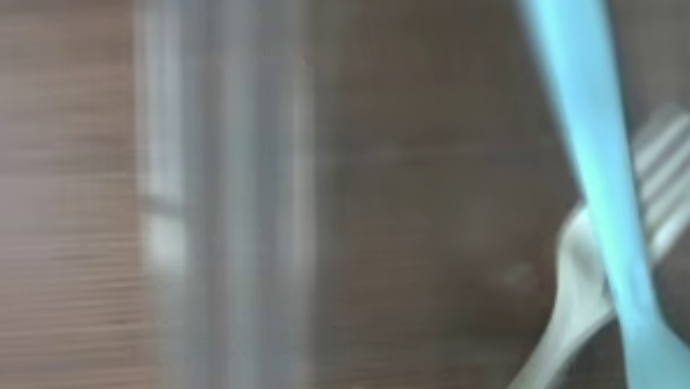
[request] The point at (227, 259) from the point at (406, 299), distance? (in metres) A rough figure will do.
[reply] The distance is about 0.05 metres.
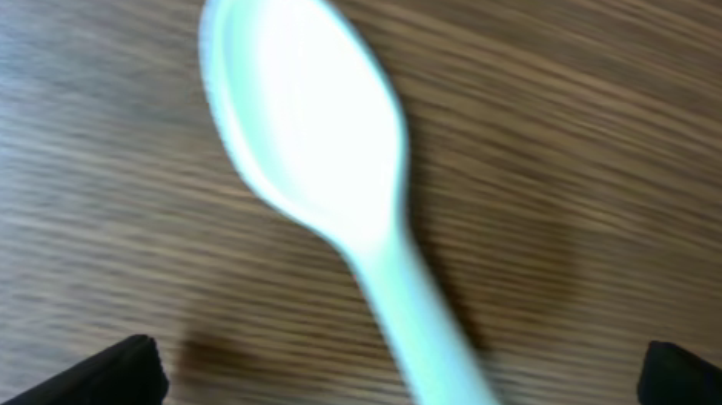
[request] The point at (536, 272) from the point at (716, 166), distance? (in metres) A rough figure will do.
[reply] The distance is about 0.05 metres.
